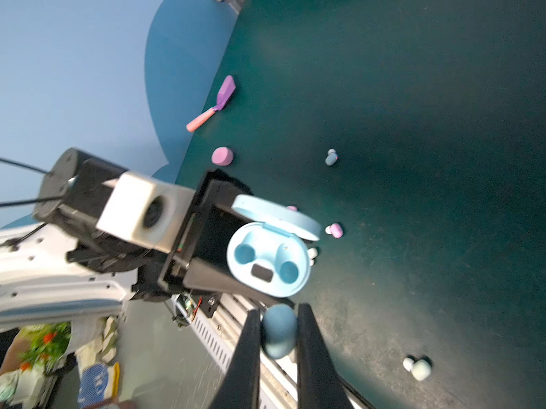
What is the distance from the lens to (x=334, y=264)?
36.5 centimetres

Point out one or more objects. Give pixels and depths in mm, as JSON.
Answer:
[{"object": "pale blue earbud", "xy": [277, 335], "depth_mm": 83}]

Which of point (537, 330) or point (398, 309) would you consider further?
point (398, 309)

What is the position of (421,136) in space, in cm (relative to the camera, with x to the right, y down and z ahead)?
(21.2, -9.2, 32.4)

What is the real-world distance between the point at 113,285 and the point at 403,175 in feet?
1.551

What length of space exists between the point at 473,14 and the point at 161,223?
1.552ft

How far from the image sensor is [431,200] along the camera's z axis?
0.998 feet

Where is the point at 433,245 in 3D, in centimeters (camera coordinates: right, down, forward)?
(20.1, 4.7, 29.5)

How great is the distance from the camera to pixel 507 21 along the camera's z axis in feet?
0.938

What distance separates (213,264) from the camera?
6.61 inches

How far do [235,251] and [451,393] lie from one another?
0.954 ft

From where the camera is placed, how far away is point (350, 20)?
17.22 inches

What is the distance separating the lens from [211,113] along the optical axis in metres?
0.659

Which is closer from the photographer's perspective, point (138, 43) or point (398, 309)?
point (398, 309)

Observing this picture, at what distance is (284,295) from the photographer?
0.147m

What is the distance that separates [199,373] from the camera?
49.1 centimetres

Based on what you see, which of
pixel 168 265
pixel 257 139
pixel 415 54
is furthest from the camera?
pixel 257 139

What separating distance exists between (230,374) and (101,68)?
29.39 inches
